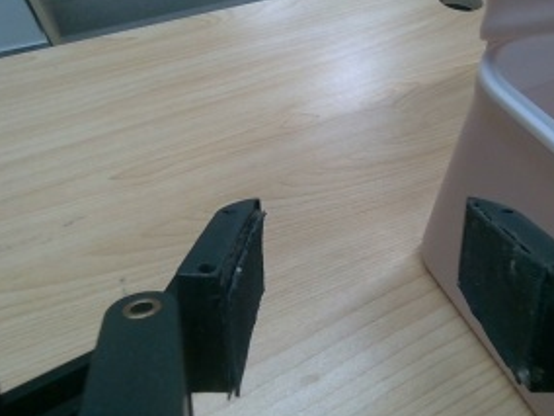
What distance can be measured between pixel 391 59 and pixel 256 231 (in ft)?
1.097

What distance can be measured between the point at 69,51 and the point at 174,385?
0.414m

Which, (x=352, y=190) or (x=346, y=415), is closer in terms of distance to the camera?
(x=346, y=415)

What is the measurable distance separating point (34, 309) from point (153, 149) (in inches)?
5.07

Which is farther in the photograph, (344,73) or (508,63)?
(344,73)

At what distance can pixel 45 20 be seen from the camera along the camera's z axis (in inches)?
52.13

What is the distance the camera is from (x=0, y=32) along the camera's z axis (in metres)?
1.307

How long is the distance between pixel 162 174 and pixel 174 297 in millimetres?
238

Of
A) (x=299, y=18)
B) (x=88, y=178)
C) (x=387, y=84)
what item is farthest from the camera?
(x=299, y=18)

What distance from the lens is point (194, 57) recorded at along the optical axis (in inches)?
15.17

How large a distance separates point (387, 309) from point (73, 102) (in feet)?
0.946

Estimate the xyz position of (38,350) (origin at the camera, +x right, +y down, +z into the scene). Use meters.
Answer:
(-0.122, 0.073, 0.229)

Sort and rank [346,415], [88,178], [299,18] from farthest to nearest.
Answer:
[299,18] > [88,178] > [346,415]

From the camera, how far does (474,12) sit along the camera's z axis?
16.77 inches

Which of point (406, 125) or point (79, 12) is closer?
point (406, 125)

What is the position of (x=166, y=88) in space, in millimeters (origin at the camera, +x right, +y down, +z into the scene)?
(-89, -98, 357)

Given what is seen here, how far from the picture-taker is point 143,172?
0.989 feet

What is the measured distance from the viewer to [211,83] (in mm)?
361

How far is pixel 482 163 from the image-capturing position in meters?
0.162

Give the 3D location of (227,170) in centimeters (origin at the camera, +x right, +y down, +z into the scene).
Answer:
(-3.4, -2.6, 30.0)

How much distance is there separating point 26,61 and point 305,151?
26.5 cm

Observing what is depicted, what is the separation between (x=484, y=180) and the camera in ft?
0.540

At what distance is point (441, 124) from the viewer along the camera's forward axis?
323mm
